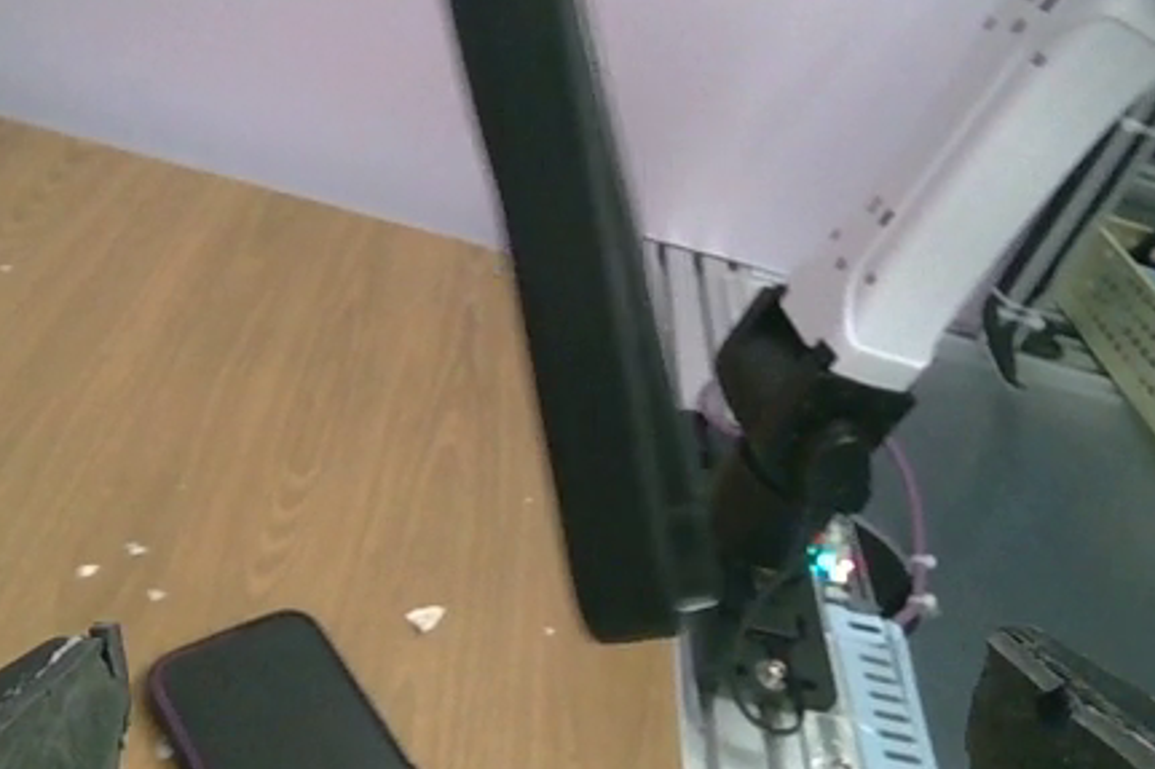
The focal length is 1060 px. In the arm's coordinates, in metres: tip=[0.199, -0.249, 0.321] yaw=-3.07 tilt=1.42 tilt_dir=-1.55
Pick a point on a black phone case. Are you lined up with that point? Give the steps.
Black phone case: pixel (164, 708)
Going straight down, the gripper lands: below the picture
Error right in the picture ≈ -0.067 m
Error up in the picture ≈ 0.189 m
Picture right, in the arm's axes = (cos(yaw), sin(yaw)) = (cos(-3.07), sin(-3.07)) = (-0.997, -0.072)
Picture up, in the arm's axes = (-sin(yaw), cos(yaw)) = (0.072, -0.997)
Move = error right * picture right + error up * picture up = -0.067 * (-0.997, -0.072) + 0.189 * (0.072, -0.997) = (0.080, -0.184) m
Goal = tip + move = (0.199, -0.249) + (0.080, -0.184) = (0.279, -0.433) m
Distance to move = sqrt(0.080^2 + (-0.184)^2) = 0.201 m
Lined up (within 0.02 m)? 0.201 >= 0.02, so no
